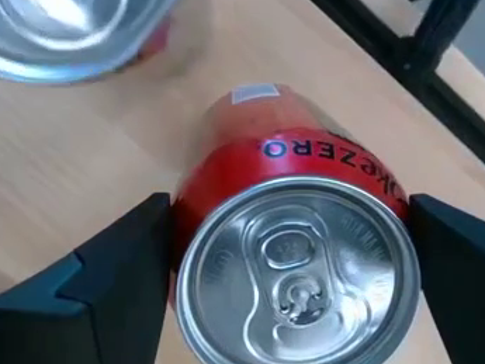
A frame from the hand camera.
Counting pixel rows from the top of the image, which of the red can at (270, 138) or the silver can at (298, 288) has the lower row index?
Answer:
the red can
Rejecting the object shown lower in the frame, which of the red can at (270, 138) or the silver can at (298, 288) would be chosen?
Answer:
the red can
